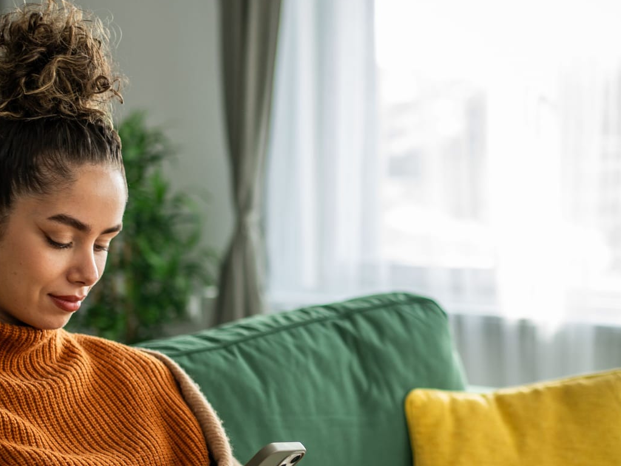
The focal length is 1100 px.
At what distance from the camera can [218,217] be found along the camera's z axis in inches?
156

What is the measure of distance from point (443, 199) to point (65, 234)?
2.06 meters

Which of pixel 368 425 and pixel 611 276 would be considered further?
pixel 611 276

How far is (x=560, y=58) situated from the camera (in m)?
3.04

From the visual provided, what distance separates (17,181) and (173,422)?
397 millimetres

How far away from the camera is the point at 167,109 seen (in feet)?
13.4

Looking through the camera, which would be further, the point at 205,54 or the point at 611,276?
the point at 205,54

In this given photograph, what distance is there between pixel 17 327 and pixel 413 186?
6.91ft

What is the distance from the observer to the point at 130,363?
1543mm

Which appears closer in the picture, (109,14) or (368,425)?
(368,425)

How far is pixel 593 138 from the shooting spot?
2982 mm

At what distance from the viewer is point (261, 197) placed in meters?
3.73

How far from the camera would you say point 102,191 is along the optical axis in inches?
55.0

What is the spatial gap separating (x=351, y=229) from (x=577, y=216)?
2.55 feet

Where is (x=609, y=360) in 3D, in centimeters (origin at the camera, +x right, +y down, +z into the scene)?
(83, 35, 301)

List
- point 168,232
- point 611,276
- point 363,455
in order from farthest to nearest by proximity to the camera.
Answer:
point 168,232 > point 611,276 > point 363,455

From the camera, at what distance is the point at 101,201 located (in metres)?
1.39

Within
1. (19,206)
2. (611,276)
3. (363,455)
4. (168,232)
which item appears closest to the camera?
(19,206)

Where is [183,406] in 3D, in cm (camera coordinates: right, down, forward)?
(-18, 24, 154)

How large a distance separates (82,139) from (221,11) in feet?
7.86

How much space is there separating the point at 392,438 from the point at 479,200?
138 centimetres

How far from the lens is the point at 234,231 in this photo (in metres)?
3.72

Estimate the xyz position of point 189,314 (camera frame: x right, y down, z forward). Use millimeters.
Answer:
(-416, 282, 3840)
